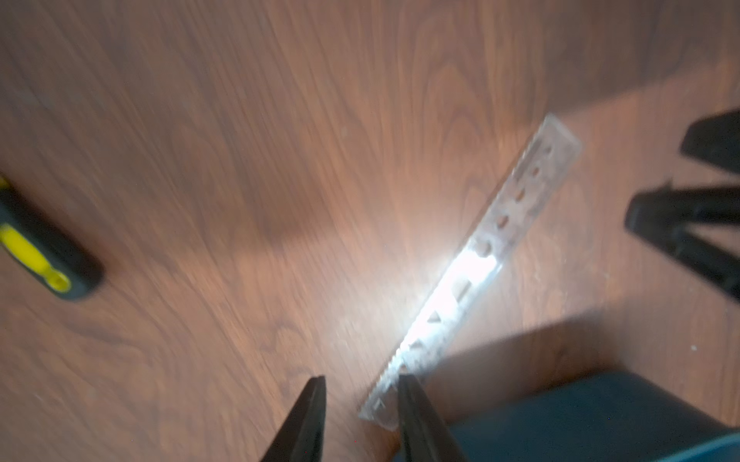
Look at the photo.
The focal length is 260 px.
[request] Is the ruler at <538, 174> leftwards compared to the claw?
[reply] No
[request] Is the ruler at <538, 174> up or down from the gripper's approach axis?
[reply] up
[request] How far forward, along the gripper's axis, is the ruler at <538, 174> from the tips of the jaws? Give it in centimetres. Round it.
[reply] 9
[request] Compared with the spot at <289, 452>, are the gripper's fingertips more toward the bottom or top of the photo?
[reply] Top
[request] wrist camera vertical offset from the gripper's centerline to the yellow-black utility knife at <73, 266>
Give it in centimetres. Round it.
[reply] 2 up
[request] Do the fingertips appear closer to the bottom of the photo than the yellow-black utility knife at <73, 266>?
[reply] Yes
